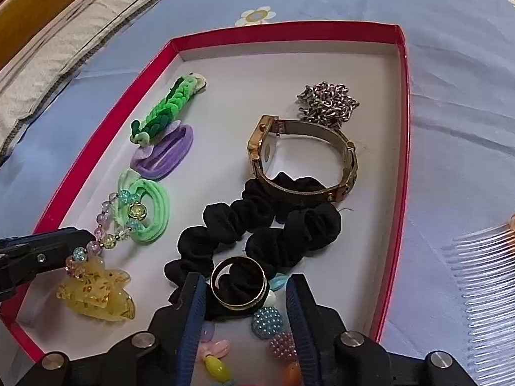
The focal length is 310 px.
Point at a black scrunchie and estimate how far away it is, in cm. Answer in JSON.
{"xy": [310, 228], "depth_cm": 13.0}
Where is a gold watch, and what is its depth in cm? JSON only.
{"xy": [268, 124], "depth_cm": 16.5}
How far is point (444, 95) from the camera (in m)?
0.16
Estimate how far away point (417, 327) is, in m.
0.11
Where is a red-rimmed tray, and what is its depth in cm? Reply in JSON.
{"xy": [255, 70], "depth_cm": 23.1}
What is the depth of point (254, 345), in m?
0.13
